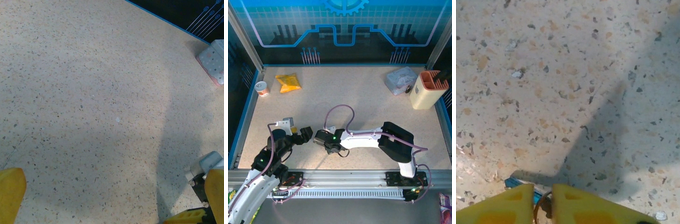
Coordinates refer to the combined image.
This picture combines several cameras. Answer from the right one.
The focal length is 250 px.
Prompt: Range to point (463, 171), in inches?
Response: Roughly 3.8 in

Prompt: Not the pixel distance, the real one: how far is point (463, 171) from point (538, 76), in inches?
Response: Roughly 1.9 in

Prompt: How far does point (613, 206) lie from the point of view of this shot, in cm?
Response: Roughly 7.5 cm

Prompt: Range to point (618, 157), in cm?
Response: Roughly 10.2 cm

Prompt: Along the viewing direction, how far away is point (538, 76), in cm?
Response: Roughly 9.5 cm

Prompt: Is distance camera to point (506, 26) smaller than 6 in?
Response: Yep

